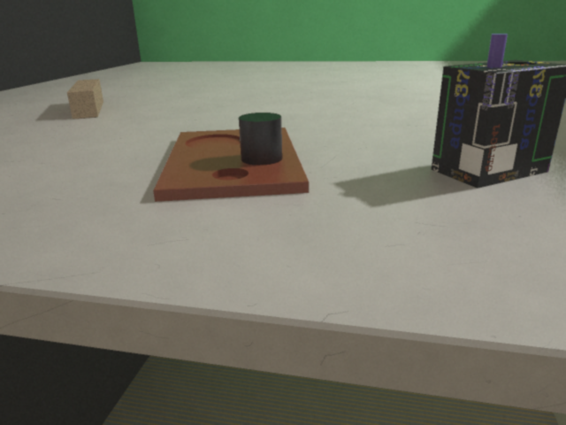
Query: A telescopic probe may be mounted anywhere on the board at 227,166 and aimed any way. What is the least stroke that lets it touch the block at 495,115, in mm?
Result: 100 mm
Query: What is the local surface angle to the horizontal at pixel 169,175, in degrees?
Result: 0 deg
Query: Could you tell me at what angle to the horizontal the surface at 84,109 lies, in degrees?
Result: 90 deg
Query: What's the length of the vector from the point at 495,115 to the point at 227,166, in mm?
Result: 186 mm
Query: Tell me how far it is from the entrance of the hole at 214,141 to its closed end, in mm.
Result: 3 mm
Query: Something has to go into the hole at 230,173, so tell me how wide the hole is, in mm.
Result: 26 mm
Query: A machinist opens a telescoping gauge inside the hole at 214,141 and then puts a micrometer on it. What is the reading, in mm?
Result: 52 mm
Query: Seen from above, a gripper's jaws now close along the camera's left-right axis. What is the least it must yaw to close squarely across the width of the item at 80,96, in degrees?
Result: 16 deg
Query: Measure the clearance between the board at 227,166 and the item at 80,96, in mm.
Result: 174 mm
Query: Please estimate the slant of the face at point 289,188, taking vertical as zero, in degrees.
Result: 0 deg
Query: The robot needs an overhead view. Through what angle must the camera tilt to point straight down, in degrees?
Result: 66 deg
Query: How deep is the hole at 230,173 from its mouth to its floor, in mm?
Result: 6 mm
